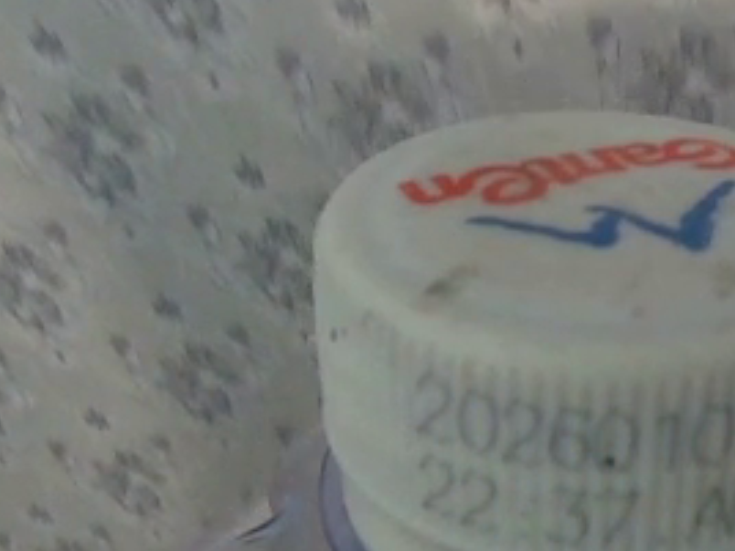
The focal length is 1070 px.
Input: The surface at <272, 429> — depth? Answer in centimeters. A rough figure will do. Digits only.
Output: 54
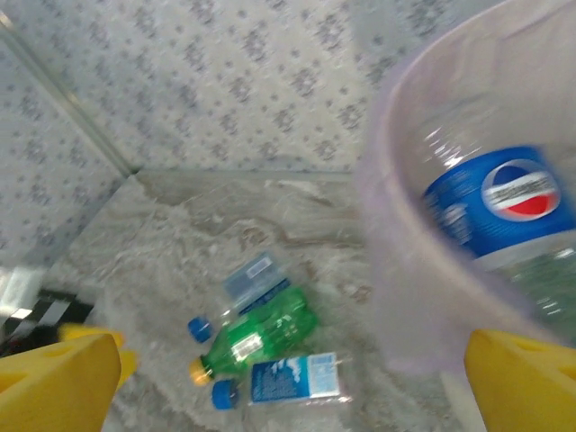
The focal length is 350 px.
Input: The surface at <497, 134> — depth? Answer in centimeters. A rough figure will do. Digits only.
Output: 27
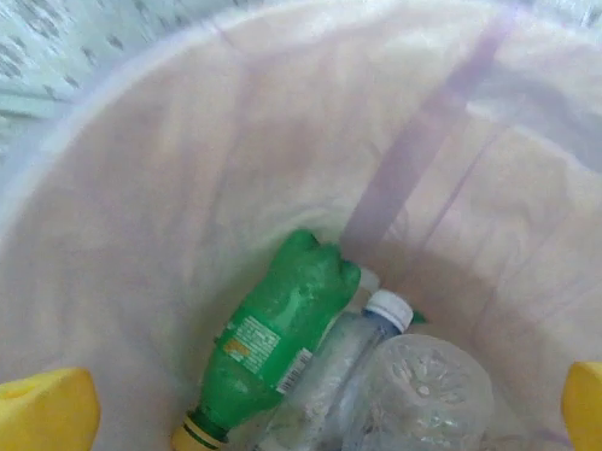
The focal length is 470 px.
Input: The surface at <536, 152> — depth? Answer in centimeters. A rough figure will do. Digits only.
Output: 21
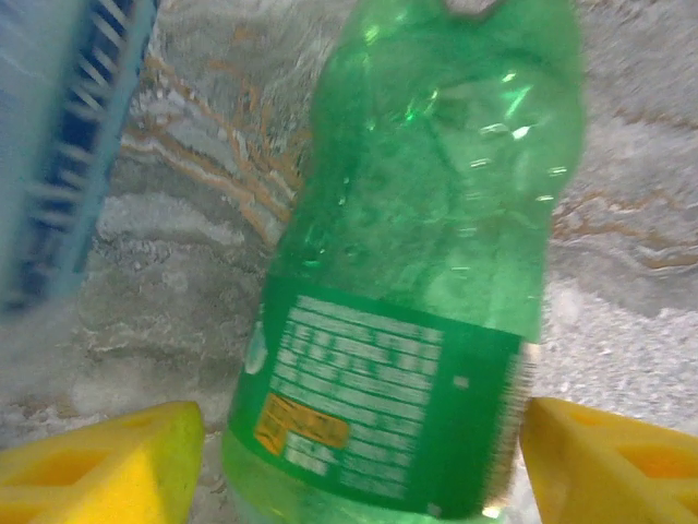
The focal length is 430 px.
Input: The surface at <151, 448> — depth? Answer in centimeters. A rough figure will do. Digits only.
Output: 7
